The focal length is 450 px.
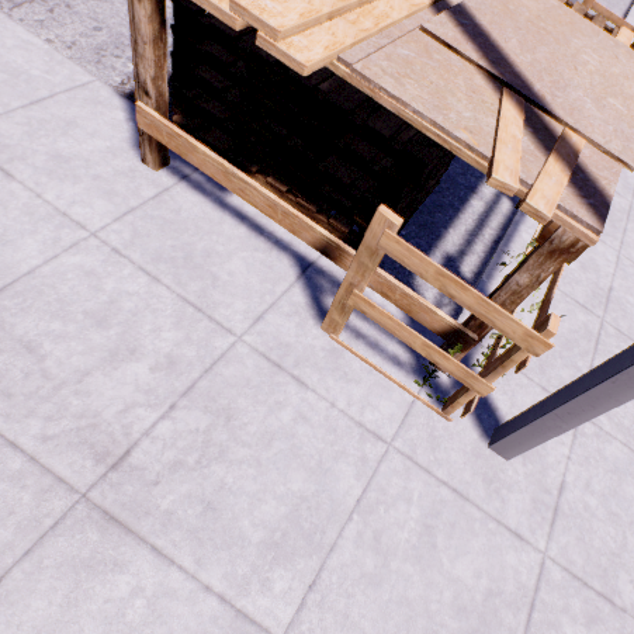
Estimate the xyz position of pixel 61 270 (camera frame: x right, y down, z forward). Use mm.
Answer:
(-1623, -288, 3098)

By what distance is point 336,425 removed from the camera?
2.95 meters

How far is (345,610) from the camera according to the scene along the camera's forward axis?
2372mm

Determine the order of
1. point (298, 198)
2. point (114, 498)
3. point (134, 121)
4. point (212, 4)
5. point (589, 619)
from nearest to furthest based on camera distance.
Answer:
point (212, 4) → point (114, 498) → point (589, 619) → point (298, 198) → point (134, 121)

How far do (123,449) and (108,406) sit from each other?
0.27 m

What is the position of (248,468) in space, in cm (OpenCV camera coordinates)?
(-39, 90, 267)

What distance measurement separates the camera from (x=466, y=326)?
295 cm

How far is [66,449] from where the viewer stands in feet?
8.28

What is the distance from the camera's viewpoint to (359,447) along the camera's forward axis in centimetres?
290

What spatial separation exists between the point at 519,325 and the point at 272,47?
71.4 inches

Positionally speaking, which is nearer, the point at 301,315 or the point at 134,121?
the point at 301,315

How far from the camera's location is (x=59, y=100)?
3941 millimetres

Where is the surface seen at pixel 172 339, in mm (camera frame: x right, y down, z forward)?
(-915, 154, 3013)

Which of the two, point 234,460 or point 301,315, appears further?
point 301,315

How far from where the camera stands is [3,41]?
13.6ft

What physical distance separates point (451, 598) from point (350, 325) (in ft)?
6.22

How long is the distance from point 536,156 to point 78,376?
2834 mm

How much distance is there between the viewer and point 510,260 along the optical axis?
171 inches

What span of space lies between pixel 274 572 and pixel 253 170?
2.81m

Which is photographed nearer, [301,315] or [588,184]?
[588,184]

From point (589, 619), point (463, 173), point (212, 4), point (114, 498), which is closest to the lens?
point (212, 4)

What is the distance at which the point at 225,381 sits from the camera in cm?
294

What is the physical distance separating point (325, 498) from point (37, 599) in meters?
1.43
